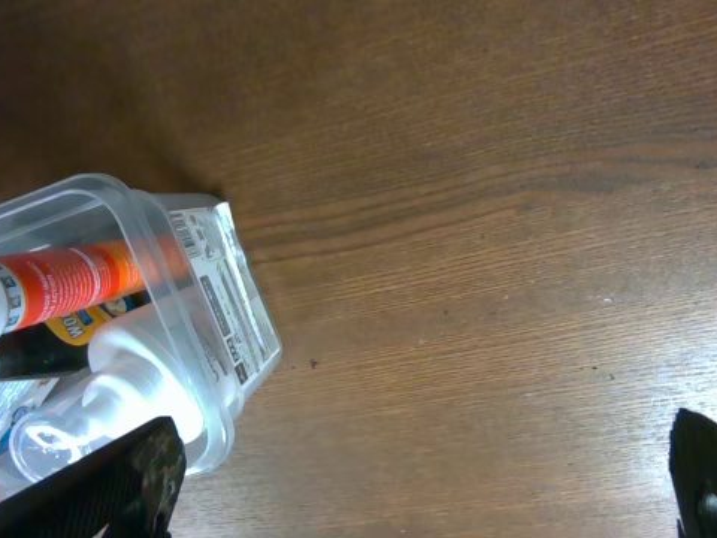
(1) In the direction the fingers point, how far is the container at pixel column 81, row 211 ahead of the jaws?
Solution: 115 millimetres.
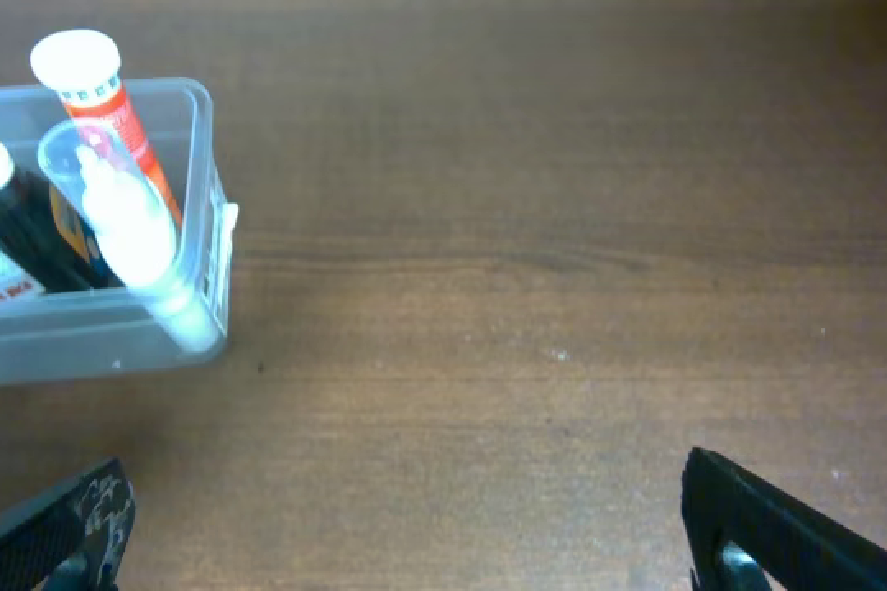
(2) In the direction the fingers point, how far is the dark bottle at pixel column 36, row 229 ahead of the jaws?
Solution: 187 millimetres.
